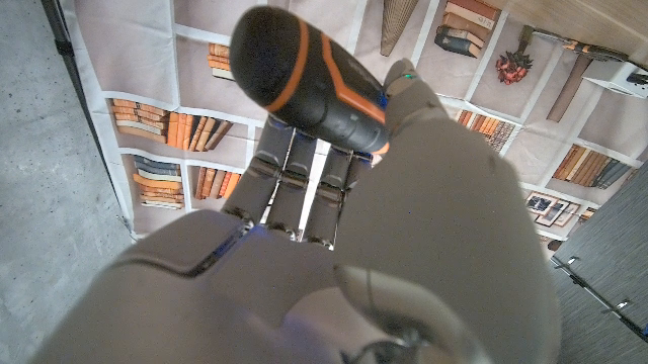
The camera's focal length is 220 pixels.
Query: please estimate depth for pixel x=203, y=81
1) 0.120 m
2) 0.246 m
3) 1.029 m
4) 0.503 m
Result: 4)
Query: Depth reading at pixel x=260, y=188?
1) 0.112 m
2) 0.195 m
3) 0.064 m
Result: 1)
Query: What is the distance between pixel x=165, y=56 and pixel x=148, y=113, measured point to point?
1) 0.305 m
2) 0.029 m
3) 0.139 m
4) 0.063 m
Result: 3)
Query: Looking at this photo, what's the depth of pixel x=569, y=19?
1) 0.421 m
2) 0.798 m
Result: 1)
Query: At what distance from the camera does pixel x=217, y=133 appear?
1) 0.567 m
2) 0.387 m
3) 0.265 m
Result: 1)
